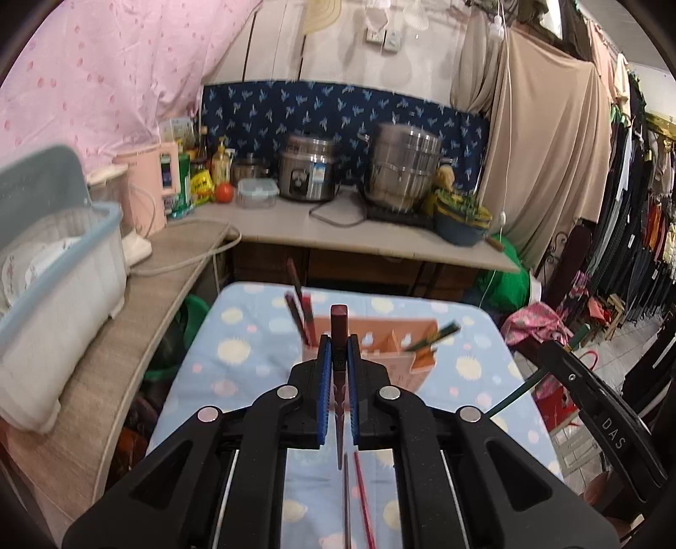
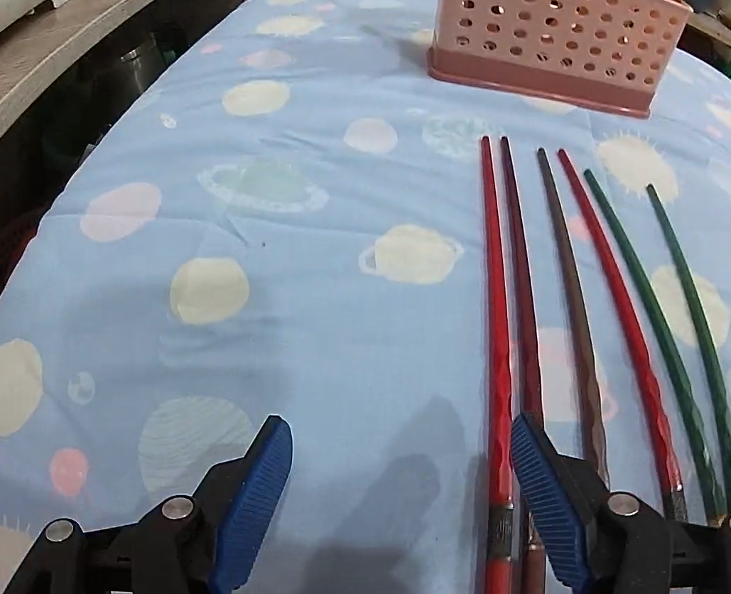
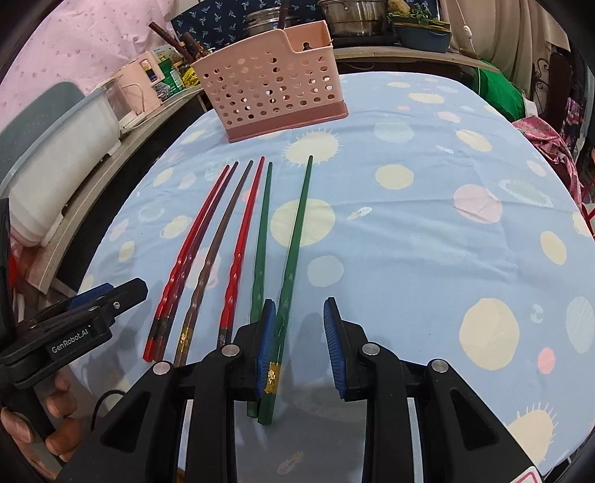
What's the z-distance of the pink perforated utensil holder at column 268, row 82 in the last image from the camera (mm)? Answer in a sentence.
Its depth is about 237 mm.
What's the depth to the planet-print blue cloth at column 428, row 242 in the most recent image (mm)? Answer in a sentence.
That's 142 mm.
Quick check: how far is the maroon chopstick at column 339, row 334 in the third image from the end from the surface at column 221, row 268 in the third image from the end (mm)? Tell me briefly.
About 831 mm, straight-line.
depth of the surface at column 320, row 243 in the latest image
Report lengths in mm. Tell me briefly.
Looks like 167 mm.
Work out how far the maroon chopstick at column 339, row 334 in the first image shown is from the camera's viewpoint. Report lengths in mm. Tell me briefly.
Looks like 112 mm.
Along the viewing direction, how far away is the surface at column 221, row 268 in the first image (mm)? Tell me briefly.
Looks like 836 mm.
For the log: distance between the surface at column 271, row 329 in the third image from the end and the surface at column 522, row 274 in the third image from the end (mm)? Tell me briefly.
About 1158 mm apart.
